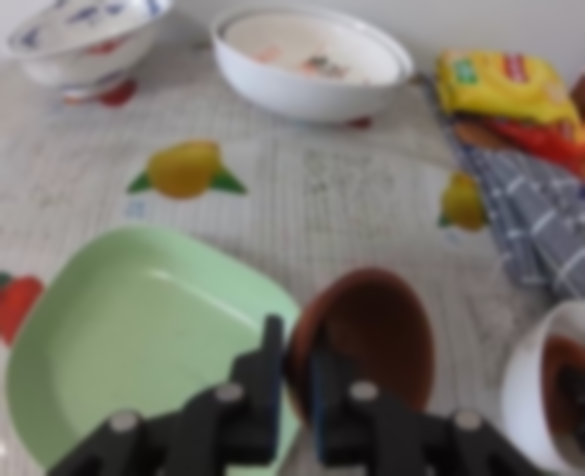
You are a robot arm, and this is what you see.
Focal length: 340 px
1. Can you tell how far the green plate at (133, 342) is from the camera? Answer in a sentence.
The green plate at (133, 342) sits 16.1 cm from the camera.
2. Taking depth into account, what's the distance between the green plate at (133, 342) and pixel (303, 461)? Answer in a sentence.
distance from the green plate at (133, 342) to pixel (303, 461) is roughly 11.2 cm
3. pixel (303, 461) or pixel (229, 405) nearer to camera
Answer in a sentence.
Of pixel (303, 461) and pixel (229, 405), the one in front from the camera's view is pixel (229, 405).
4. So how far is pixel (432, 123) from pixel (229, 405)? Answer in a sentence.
The actual distance between pixel (432, 123) and pixel (229, 405) is close to 37.6 cm.
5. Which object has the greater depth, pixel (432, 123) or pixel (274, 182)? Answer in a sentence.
Ranking pixel (432, 123) and pixel (274, 182) by depth, the farther comes out as pixel (432, 123).
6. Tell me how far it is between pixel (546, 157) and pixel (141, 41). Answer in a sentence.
From pixel (546, 157) to pixel (141, 41) it is 47.3 cm.
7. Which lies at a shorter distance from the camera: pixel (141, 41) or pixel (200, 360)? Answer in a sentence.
Depth-wise, of pixel (141, 41) and pixel (200, 360), the nearer is pixel (200, 360).
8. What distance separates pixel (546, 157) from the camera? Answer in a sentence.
The distance between the lens and pixel (546, 157) is 33.5 cm.
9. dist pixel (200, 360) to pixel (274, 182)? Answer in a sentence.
The distance separating pixel (200, 360) and pixel (274, 182) is roughly 14.3 cm.
